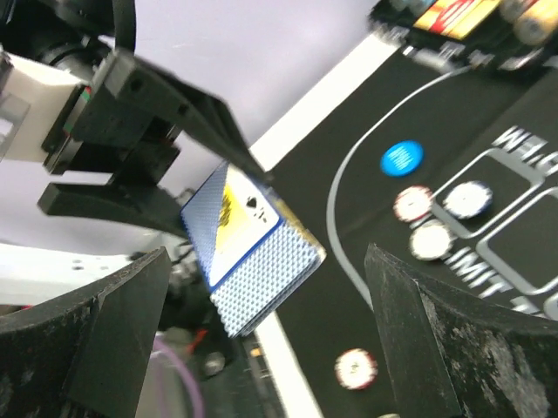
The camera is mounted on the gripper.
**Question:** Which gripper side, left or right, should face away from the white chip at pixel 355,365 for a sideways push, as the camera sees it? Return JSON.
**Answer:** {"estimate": "left"}

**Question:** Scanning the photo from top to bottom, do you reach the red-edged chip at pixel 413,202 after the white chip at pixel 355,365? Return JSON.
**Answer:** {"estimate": "no"}

